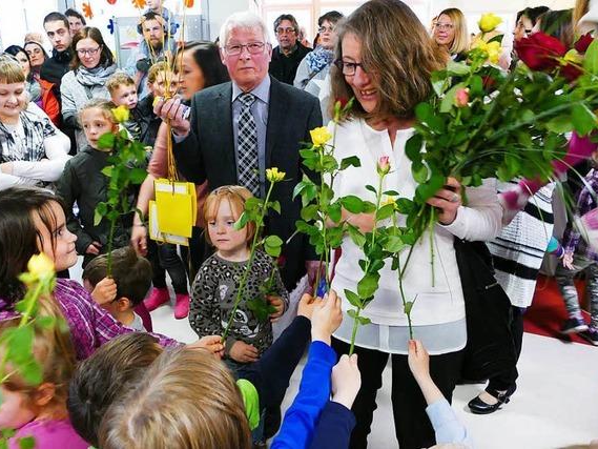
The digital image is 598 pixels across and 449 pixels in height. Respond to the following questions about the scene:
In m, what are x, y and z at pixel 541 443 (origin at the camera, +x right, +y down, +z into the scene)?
(0.93, 0.84, 2.06)

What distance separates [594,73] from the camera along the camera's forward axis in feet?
2.86

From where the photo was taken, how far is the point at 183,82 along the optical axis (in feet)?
8.32

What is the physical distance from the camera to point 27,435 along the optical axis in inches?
40.2

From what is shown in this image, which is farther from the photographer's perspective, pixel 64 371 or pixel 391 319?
pixel 391 319

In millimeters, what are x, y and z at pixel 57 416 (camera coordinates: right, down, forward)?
(-495, 394, 1112)

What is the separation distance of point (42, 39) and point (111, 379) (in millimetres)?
5320

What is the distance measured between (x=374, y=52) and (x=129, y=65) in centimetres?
350

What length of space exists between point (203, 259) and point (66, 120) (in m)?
1.99

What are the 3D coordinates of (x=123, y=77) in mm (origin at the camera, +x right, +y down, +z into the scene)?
(-1011, -848, 3126)

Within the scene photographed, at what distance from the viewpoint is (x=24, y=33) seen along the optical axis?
22.6 ft

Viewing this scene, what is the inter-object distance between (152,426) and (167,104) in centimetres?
117

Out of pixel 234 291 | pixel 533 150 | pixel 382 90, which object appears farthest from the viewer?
pixel 234 291

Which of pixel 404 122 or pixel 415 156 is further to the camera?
pixel 404 122

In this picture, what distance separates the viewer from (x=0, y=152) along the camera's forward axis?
8.41 ft

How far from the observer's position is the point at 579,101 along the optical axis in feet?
2.83

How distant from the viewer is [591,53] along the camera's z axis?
87cm

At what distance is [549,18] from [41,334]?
1.55m

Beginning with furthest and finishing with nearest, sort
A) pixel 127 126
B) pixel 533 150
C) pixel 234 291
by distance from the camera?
pixel 127 126, pixel 234 291, pixel 533 150

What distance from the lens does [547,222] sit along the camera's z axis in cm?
216

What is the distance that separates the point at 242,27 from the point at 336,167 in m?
0.94

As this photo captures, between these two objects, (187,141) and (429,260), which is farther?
(187,141)

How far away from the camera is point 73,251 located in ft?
4.40
